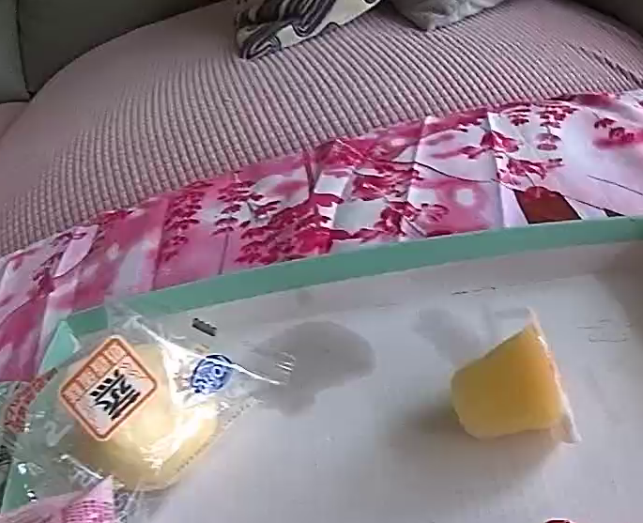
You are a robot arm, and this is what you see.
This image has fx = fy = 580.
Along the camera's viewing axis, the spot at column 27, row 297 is 33 centimetres out.
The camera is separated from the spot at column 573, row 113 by 37 centimetres.
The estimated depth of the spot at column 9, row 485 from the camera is 19 centimetres.
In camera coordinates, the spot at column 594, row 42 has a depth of 48 centimetres.
